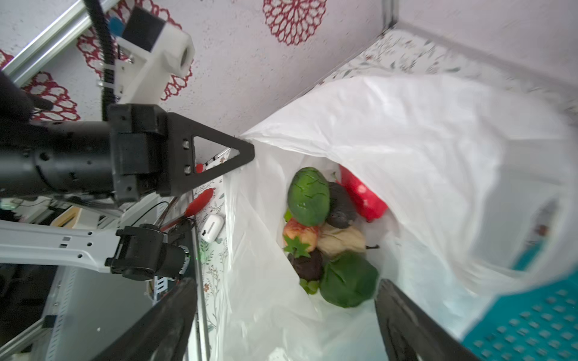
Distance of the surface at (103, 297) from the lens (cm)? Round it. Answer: 54 centimetres.
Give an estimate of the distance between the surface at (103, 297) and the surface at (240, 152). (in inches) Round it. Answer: 26 inches.
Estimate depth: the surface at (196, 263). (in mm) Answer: 457 millimetres.
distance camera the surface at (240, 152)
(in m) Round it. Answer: 0.20 metres.
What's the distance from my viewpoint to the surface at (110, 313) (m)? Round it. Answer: 0.51 metres.
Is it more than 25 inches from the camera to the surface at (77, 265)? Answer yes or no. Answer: No.
